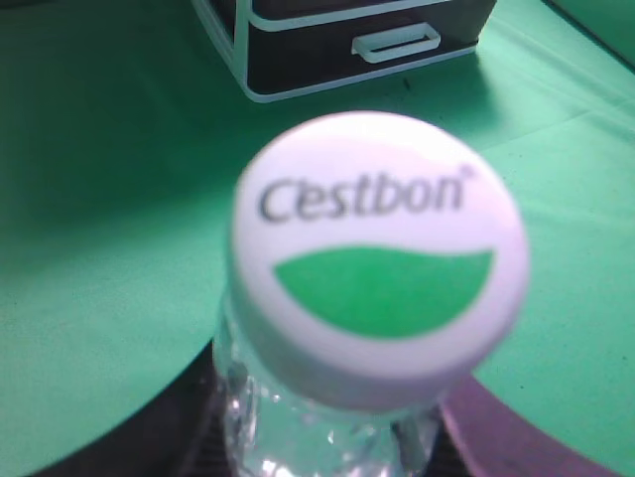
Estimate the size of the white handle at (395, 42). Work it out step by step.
Actual span ≈ 11.0 cm
Endpoints: (352, 52), (439, 34)
Span in the image = √((439 − 352)² + (52 − 34)²) = 89 px
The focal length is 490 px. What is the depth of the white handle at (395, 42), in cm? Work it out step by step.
Depth = focal length × actual span ÷ span in the image = 490 × 11.0 ÷ 89 = 60.6 cm
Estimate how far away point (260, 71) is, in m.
0.520
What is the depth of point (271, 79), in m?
0.530
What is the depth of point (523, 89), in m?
0.642
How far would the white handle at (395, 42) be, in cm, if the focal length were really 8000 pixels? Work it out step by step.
Depth = focal length × actual span ÷ span in the image = 8000 × 11.0 ÷ 89 = 988.8 cm
